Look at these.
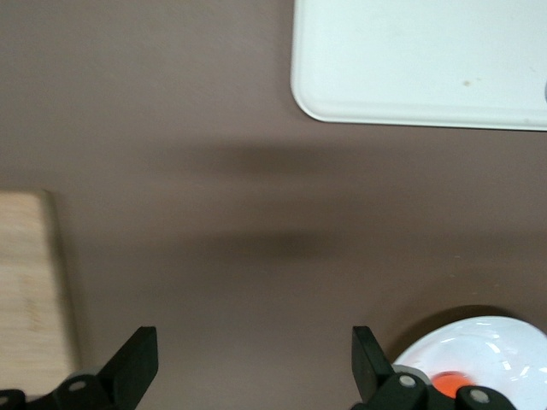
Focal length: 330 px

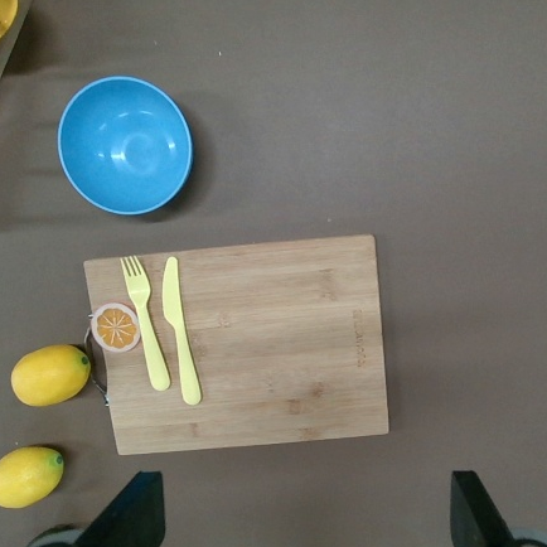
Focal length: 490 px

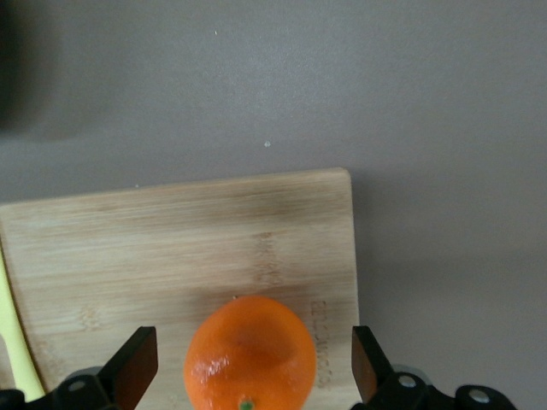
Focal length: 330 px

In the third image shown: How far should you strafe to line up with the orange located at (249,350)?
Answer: Left 0.1 inches
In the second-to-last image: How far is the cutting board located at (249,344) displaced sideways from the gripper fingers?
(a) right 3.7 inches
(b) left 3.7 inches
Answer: b
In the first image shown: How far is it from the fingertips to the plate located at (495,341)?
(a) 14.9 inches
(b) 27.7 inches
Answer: a
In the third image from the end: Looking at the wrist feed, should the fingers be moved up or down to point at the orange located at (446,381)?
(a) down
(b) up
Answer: a
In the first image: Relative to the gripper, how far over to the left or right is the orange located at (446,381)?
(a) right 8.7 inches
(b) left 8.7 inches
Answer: a
